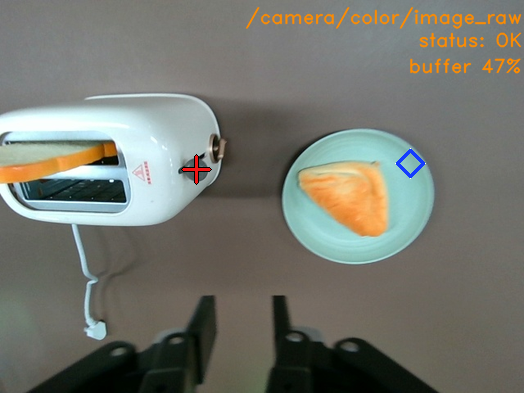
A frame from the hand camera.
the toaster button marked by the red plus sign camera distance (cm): 32
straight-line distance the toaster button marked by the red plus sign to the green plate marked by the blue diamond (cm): 28
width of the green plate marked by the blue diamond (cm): 21
